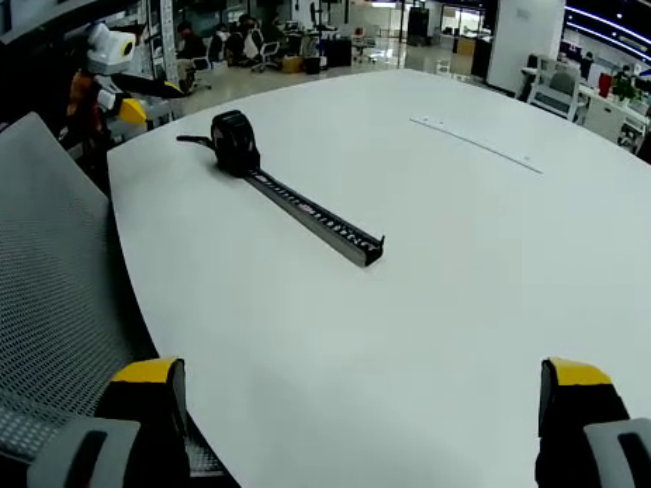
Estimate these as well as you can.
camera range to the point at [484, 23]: 399.4 cm
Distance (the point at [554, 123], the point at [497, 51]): 485.4 cm
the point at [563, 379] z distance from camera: 7.0 cm
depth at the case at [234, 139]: 38.5 cm
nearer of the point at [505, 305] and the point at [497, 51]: the point at [505, 305]
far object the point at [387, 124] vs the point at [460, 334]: the point at [387, 124]
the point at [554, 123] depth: 69.3 cm
